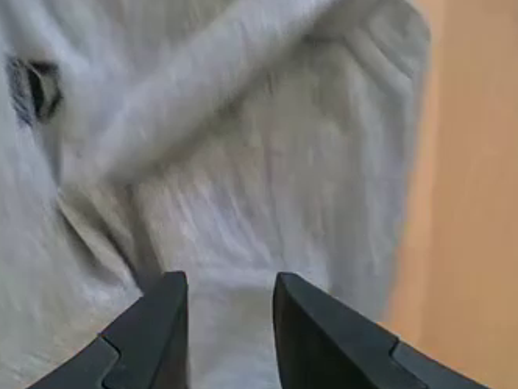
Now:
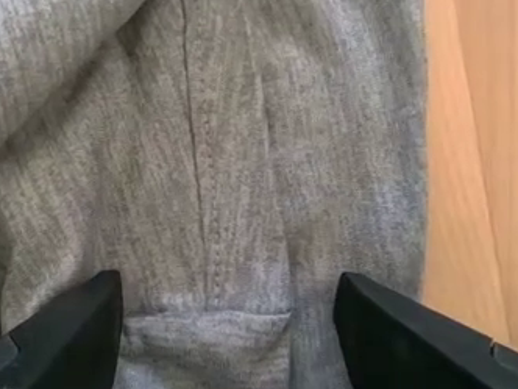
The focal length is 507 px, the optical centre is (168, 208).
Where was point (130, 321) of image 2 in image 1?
[209, 271]
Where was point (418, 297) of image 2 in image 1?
[383, 287]
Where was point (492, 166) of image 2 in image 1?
[450, 215]
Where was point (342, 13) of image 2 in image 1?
[367, 107]
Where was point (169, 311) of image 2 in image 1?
[232, 270]
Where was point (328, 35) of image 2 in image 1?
[356, 120]
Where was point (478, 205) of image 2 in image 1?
[436, 238]
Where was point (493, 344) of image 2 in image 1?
on the gripper
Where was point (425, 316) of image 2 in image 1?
on the gripper
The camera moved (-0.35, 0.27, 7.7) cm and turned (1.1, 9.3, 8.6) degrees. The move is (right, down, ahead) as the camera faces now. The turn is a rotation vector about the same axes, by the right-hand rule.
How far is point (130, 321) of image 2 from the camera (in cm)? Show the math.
In image 1: (209, 271)
Lens distortion: small
Corrected for the turn = (209, 271) rotated by (-1.1, -9.3, -8.6) degrees = (137, 280)
Parallax in y = 280 - 321 = -41 px
Pixels from centre = 280 - 208 = 72 px
Depth = (focal length * move down - pixels from centre * move ahead) / parallax = (507 * 0.27 - 72 * 7.7) / (-41) = (136.89 - 554.4) / (-41) = -417.51 / (-41) = 10.2 cm
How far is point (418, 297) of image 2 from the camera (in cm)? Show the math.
In image 1: (383, 287)
Lens distortion: small
Corrected for the turn = (383, 287) rotated by (-1.1, -9.3, -8.6) degrees = (301, 267)
Parallax in x = 301 - 418 = -117 px
Pixels from centre = 301 - 168 = 133 px
Depth = (focal length * move right - pixels from centre * move ahead) / parallax = (507 * (-0.35) - 133 * 7.7) / (-117) = (-177.45 - 1024.1) / (-117) = -1201.55 / (-117) = 10.3 cm
